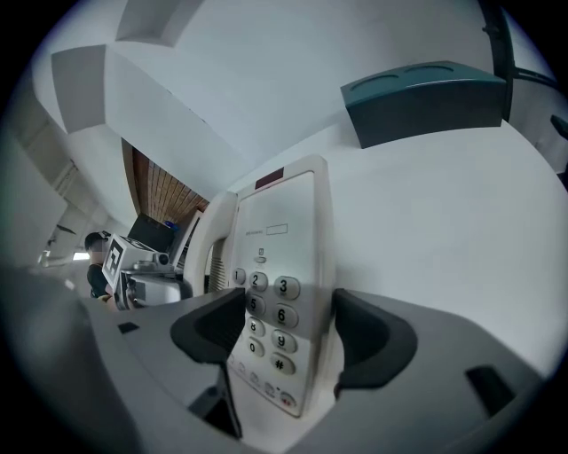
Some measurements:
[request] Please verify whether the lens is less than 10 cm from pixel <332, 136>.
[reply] no
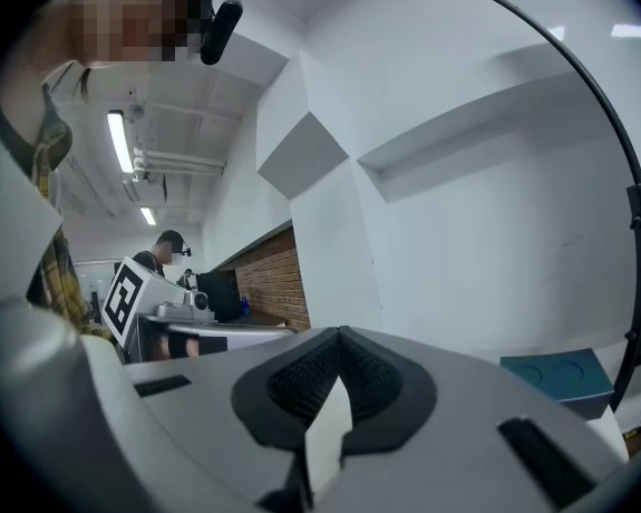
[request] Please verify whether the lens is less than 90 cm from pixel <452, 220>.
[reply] yes
